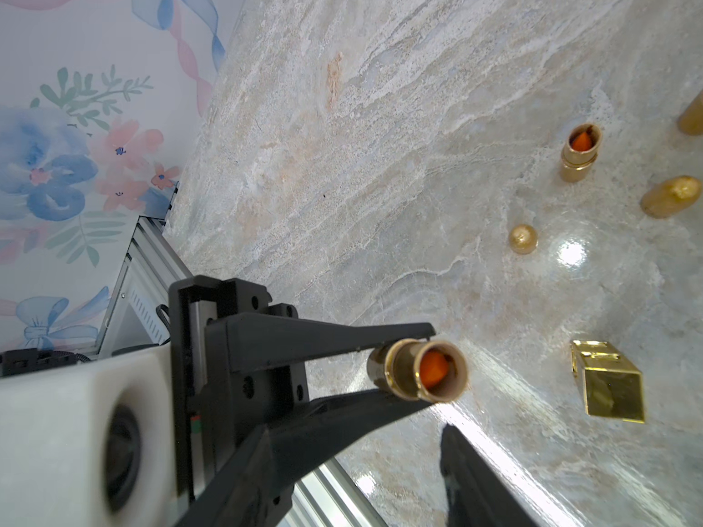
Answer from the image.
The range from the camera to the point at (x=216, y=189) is 43.0 centimeters.
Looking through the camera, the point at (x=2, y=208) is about 40.4 centimeters away.
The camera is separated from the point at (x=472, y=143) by 25.5 centimeters.
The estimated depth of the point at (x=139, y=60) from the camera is 41.9 centimeters.
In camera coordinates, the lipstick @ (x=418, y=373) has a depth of 8.8 centimeters.
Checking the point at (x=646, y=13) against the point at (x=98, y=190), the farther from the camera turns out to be the point at (x=98, y=190).
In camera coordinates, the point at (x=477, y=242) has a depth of 24.9 centimeters.
